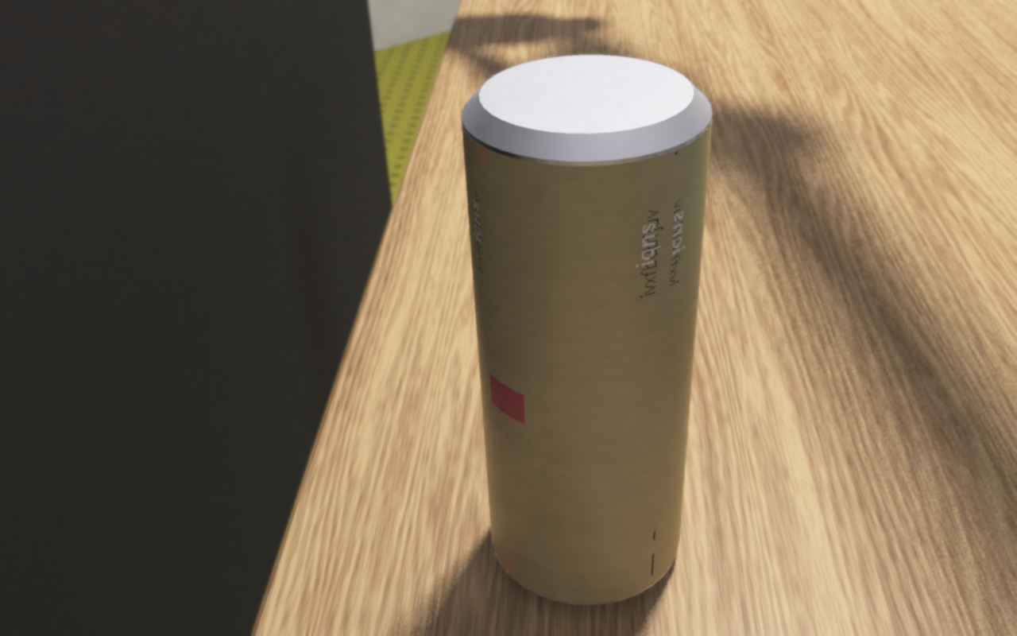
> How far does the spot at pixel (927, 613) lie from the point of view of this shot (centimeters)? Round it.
Approximately 26 cm.
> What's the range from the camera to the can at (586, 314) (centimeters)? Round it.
It's roughly 21 cm from the lens.
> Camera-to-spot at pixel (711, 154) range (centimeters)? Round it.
The spot at pixel (711, 154) sits about 49 cm away.
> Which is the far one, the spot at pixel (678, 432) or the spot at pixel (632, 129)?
That would be the spot at pixel (678, 432).
